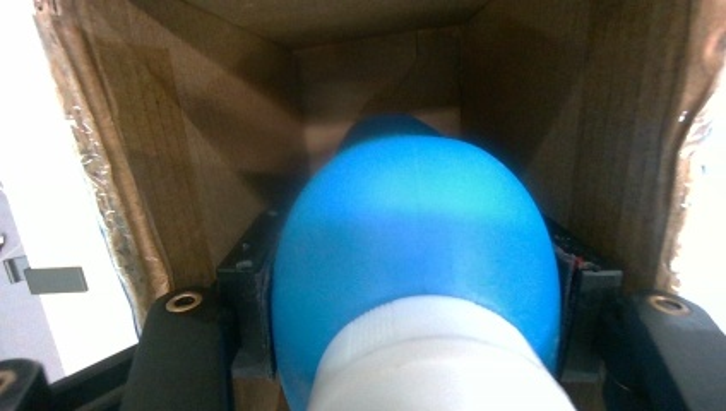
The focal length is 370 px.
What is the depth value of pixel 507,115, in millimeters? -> 124 millimeters
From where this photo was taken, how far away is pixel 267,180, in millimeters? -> 144 millimeters
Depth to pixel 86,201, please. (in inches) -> 10.1 inches
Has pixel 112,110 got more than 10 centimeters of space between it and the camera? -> No
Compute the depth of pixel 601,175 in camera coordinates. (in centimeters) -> 8.0 centimeters
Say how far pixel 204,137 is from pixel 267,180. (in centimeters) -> 5.0 centimeters
